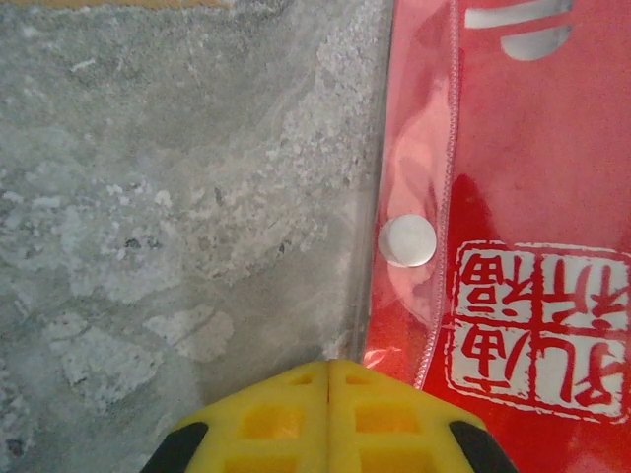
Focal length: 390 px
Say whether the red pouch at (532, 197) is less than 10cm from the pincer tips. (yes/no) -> Yes.
